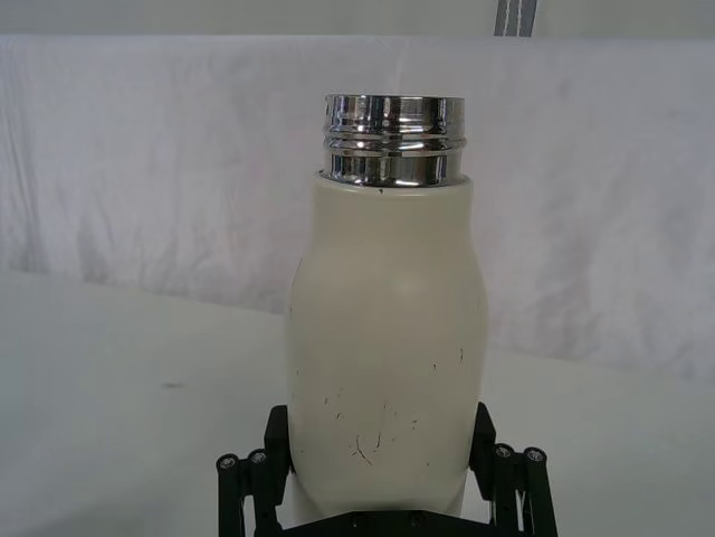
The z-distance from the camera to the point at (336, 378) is 5 inches.
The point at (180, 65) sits 21 inches from the camera.
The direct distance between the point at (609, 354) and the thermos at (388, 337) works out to 18 inches.
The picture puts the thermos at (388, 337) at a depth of 5 inches.
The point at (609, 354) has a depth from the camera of 19 inches.
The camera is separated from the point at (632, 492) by 11 inches.
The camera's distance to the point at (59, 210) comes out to 25 inches.
